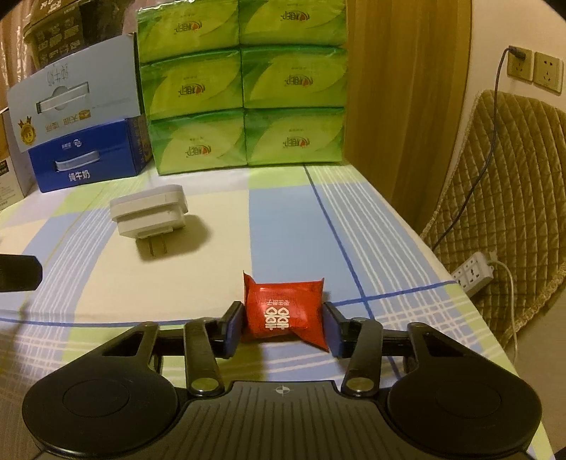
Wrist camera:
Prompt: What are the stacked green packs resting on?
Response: The table with the striped cloth

Prompt: How far does the camera sit from the point at pixel x=472, y=272? Answer in a sentence.
Response: I'd say 0.477m.

Prompt: Give me the depth of the white plug adapter at pixel x=148, y=215. Tell me briefly.
Response: Approximately 0.183m.

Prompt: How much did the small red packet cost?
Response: The photo doesn't show what the red packet cost, so I can't tell.

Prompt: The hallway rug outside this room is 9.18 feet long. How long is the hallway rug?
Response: 9.18 feet

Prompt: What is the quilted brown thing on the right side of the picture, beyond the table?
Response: It looks like a quilted chair

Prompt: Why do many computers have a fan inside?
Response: A fan moves air through the computer to keep its parts from overheating.

Prompt: Is the gap between the camera and point x=167, y=191 smaller than 0.11m? Reply YES or NO.
Response: NO

